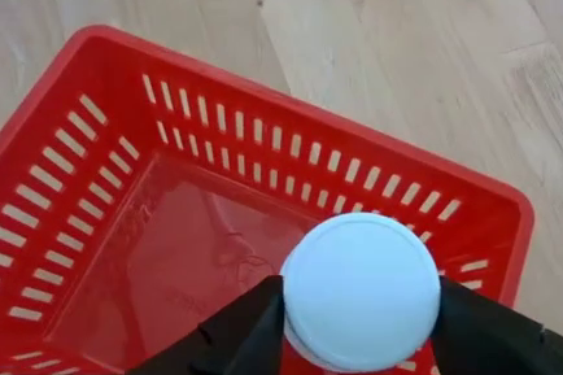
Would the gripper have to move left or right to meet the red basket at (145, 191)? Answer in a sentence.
With the gripper as reference, the red basket at (145, 191) sits to the left.
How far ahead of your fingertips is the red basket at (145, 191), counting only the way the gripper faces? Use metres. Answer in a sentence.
Only counting the approach direction, the red basket at (145, 191) is forward of the fingertip plane by 0.068m.
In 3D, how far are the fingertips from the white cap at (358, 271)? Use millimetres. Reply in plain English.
Straight-line range from the fingertips to the white cap at (358, 271): 15mm.
